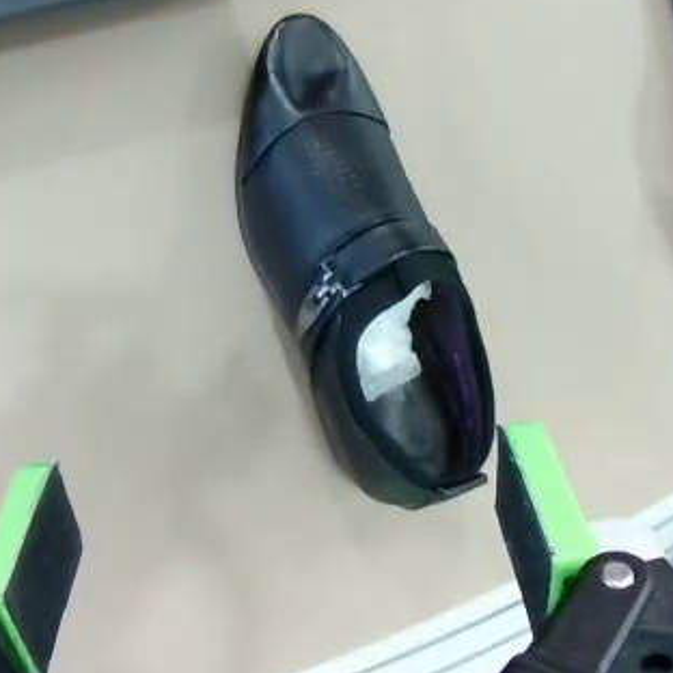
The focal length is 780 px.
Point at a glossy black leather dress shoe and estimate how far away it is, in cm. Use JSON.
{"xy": [356, 270], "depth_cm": 36.9}
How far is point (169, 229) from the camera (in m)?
0.431
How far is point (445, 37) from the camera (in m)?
0.488
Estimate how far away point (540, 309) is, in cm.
48.3
